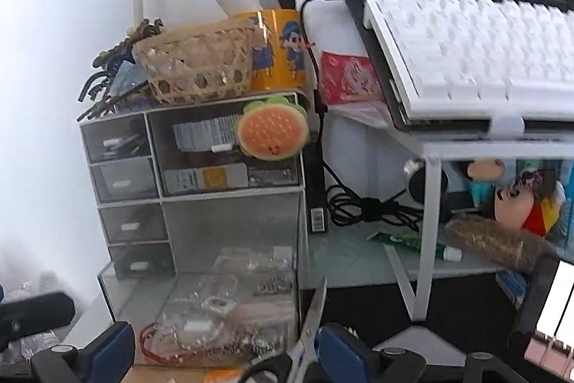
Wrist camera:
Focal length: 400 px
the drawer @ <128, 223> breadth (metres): 0.040
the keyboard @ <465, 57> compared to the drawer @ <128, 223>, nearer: keyboard
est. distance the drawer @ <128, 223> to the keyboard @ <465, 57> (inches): 14.1
